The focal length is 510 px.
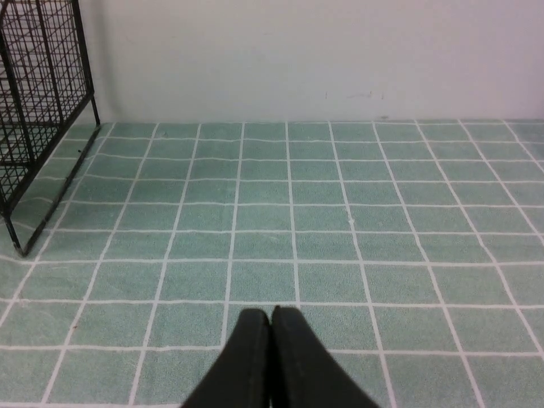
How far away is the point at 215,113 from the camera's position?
0.58 m

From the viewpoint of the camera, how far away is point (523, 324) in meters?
0.33

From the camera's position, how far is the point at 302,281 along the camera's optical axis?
36.4cm

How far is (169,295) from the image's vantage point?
0.35 metres

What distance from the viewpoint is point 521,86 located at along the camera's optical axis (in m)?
0.57

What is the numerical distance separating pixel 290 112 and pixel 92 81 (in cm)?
21.9

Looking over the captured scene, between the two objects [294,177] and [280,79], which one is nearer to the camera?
[294,177]

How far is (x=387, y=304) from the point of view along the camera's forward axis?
34.6 cm

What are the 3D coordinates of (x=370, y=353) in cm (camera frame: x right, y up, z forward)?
(6.0, -9.1, 31.2)

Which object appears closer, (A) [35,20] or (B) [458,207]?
(B) [458,207]

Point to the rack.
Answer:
[33,113]

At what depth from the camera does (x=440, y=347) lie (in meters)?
0.32

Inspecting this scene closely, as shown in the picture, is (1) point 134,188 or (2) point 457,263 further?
(1) point 134,188

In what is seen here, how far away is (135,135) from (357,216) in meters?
0.27

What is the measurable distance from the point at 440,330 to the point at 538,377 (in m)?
0.06

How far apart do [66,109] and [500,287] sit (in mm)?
417

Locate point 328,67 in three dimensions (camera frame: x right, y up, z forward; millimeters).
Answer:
(60, 145, 552)

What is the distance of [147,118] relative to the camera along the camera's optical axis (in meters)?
0.58
